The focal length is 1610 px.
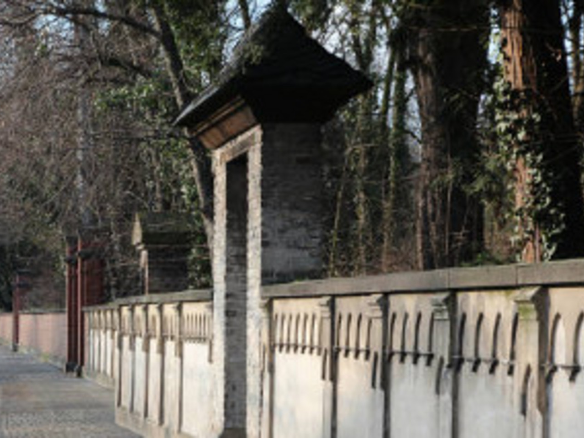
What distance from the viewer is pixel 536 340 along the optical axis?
690cm

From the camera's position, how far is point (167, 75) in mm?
24361

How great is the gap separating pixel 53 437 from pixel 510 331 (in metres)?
13.4

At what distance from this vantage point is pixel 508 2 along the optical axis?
13.2m

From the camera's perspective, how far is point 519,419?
23.2 feet

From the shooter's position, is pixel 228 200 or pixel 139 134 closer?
pixel 228 200

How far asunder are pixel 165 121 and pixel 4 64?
9.36 feet

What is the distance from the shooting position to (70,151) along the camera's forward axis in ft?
79.3

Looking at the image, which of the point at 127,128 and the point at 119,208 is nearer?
the point at 127,128

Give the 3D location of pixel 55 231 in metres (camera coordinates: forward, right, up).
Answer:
(40.74, -6.00, -0.32)

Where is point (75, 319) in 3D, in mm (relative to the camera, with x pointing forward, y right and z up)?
(42363, -5716, -2641)

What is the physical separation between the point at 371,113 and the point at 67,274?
24982 mm

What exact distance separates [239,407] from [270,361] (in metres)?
1.72

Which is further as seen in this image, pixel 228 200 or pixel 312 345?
pixel 228 200

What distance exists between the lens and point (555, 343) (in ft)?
22.3

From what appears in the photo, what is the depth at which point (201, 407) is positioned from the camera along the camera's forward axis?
15509mm

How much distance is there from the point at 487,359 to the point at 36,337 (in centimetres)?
5186

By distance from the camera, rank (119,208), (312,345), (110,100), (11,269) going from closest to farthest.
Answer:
(312,345) < (110,100) < (119,208) < (11,269)

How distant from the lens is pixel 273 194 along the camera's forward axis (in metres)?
13.1

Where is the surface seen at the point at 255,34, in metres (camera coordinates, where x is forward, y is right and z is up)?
(13.42, -0.30, 1.54)

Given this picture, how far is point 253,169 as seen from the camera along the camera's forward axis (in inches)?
526

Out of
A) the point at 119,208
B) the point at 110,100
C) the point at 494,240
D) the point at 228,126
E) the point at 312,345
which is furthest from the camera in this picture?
the point at 119,208

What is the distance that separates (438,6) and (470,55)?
3.90 meters
